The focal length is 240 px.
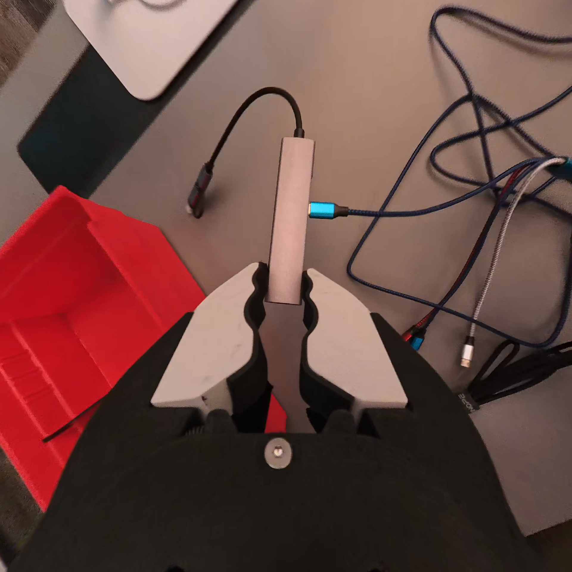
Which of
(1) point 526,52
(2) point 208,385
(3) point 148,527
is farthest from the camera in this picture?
(1) point 526,52

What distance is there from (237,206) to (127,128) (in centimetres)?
16.1

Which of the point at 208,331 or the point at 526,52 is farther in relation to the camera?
the point at 526,52

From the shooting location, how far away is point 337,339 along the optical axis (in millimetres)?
82

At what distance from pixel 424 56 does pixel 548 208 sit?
171mm

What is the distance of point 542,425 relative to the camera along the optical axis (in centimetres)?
22.4

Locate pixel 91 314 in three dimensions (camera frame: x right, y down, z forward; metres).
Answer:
(-0.252, 0.037, 0.310)

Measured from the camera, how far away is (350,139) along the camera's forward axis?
9.10 inches

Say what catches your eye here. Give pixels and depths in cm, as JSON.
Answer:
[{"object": "hub", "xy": [291, 222], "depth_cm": 14.4}, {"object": "table", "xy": [387, 77], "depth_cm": 21.9}, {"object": "red bin", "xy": [77, 294], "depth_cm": 29.5}, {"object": "blue plug", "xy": [322, 210], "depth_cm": 14.6}]

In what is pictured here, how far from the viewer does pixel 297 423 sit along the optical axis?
27.3 centimetres

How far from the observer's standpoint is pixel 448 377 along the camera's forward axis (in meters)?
0.24

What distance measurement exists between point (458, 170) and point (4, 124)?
1.753 ft

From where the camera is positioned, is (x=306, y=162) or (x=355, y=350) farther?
(x=306, y=162)

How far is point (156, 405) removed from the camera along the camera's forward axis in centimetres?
6.3

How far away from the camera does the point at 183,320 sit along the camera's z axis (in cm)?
9.0

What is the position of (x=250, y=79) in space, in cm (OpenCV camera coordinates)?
(-3.5, -20.9, 24.3)

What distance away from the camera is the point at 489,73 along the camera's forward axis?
20.4 cm

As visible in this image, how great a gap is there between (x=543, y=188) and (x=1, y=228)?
2.031ft
